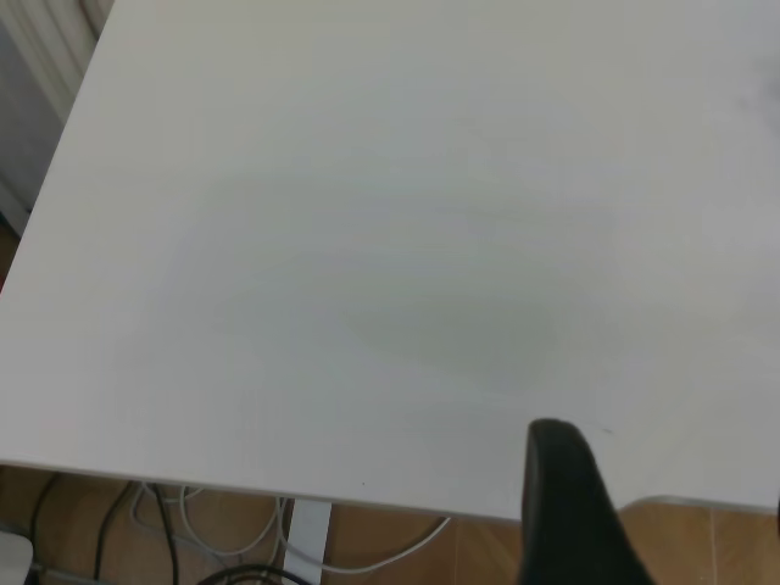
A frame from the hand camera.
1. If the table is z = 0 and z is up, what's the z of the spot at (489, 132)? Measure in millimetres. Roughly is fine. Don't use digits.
Zero millimetres
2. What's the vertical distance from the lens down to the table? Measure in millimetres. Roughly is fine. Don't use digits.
Four hundred sixty-six millimetres
